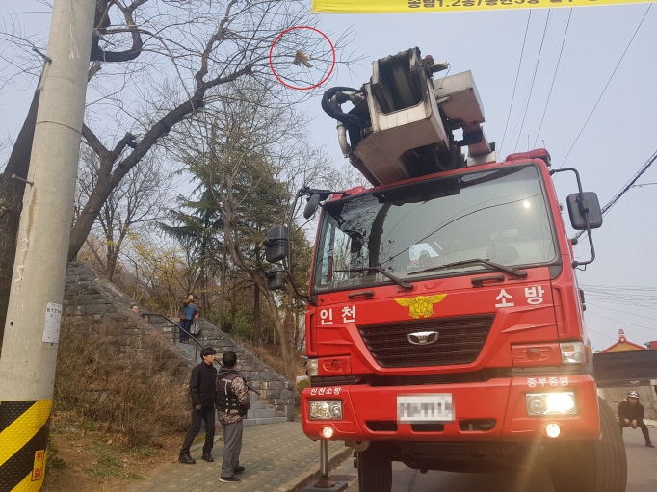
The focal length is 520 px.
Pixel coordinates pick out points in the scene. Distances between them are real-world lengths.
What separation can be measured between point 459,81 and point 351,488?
5156mm

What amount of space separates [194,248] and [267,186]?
7.94 m

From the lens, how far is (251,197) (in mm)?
25641

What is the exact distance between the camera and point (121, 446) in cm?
725

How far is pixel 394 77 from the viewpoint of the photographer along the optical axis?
15.2 feet

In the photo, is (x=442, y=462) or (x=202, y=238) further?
(x=202, y=238)

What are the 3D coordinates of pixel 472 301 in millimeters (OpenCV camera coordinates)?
(1057, 410, 3850)

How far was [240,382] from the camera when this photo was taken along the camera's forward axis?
6953 millimetres

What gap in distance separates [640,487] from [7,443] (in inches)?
275

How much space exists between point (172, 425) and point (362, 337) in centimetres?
557

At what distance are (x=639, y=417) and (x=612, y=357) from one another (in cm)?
483

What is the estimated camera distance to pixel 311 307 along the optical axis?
4711 millimetres

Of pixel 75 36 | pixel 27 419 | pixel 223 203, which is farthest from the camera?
pixel 223 203

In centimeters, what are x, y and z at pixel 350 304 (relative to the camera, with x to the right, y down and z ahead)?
(18, 49, 438)

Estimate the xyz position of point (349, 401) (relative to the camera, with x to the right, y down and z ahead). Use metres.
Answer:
(0.16, 1.22, 4.10)

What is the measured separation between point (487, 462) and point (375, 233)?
2.13 m

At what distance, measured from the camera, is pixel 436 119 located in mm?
4543

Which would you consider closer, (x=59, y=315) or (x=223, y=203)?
(x=59, y=315)

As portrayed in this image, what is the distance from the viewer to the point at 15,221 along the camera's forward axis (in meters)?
5.72

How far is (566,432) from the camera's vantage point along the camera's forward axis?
3.46 m

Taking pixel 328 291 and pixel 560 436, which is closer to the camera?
pixel 560 436

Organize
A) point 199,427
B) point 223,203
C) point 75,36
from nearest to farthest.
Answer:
point 75,36
point 199,427
point 223,203

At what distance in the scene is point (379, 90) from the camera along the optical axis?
4645mm
